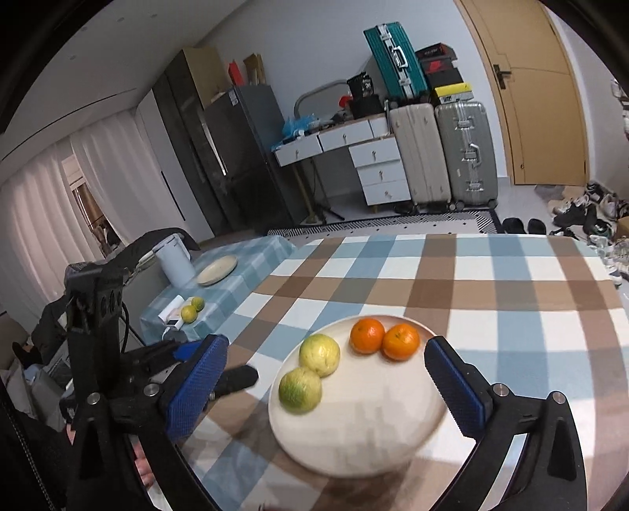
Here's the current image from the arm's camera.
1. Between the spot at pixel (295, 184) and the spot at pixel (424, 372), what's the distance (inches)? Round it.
~105 inches
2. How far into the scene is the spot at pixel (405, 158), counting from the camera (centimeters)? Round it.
171 centimeters.
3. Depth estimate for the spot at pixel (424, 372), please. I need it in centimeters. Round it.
Around 26 centimeters.
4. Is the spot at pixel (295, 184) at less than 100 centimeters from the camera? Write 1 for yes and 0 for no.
0
